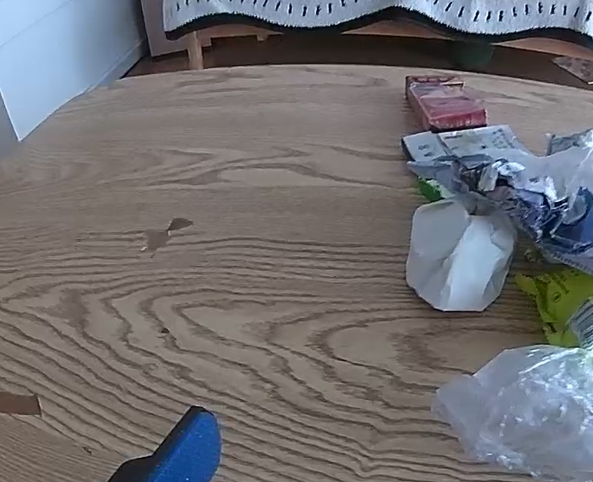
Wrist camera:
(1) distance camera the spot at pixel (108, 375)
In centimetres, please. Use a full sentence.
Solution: In this image, the depth of the spot at pixel (108, 375) is roughly 26.6 centimeters.
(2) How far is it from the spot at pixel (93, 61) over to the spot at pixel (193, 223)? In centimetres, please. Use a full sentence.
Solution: The 3D distance between the spot at pixel (93, 61) and the spot at pixel (193, 223) comes to 138.3 centimeters.
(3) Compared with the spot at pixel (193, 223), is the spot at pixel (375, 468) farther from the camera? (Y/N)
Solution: N
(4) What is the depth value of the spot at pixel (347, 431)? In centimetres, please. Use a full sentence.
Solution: The spot at pixel (347, 431) sits 22.6 centimeters from the camera.
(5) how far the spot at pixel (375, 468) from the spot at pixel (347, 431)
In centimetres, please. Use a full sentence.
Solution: The estimated distance from the spot at pixel (347, 431) to the spot at pixel (375, 468) is 2.4 centimeters.
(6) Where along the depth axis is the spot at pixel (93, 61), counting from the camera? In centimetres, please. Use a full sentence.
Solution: The camera's distance to the spot at pixel (93, 61) comes out to 142.6 centimeters.
